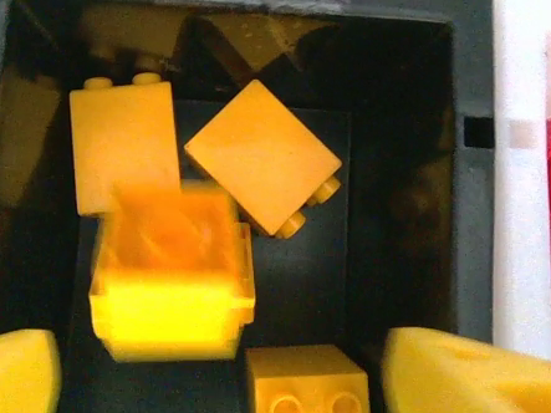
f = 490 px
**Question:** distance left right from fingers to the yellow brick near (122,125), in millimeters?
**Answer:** 30 mm left.

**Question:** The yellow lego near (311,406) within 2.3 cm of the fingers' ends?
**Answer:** Nope.

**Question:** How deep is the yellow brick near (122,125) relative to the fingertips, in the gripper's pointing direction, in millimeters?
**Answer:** 73 mm.

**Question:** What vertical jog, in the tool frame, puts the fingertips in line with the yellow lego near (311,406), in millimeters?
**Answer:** 44 mm down.

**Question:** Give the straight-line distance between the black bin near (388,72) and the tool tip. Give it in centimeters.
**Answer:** 9.1 cm.

